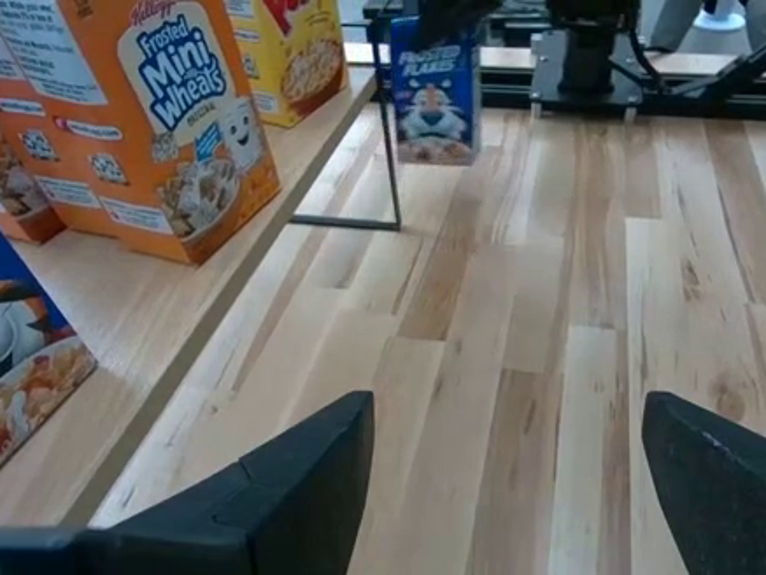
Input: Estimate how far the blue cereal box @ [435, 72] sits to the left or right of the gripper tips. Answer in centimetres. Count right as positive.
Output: -3.6
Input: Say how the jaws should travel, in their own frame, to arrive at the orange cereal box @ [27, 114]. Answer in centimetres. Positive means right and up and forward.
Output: [-19.2, +5.6, +15.0]
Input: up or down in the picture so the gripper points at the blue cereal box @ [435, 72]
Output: up
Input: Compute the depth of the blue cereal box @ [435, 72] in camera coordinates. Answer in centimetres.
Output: 47.0
